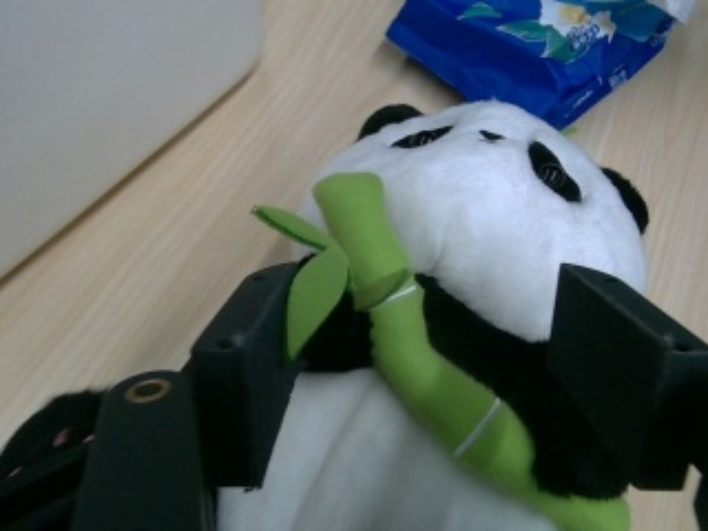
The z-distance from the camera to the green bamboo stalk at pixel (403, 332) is 12.9 cm.
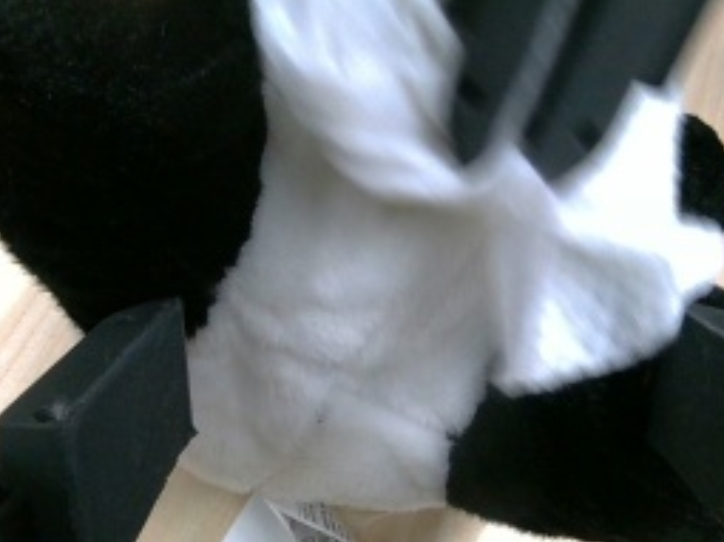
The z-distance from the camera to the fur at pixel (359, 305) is 10.1 cm.
